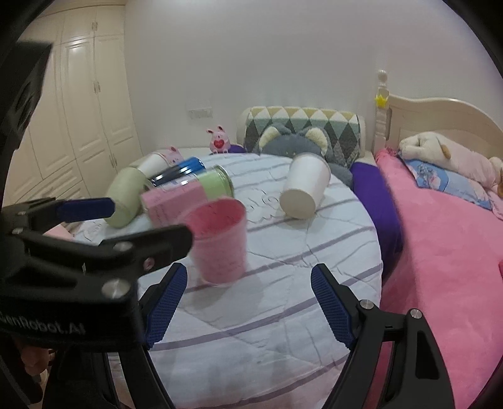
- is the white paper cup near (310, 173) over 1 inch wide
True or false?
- true
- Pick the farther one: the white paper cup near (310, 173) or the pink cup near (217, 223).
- Farther: the white paper cup
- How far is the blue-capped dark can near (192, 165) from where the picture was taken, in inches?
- Approximately 13.1 inches.
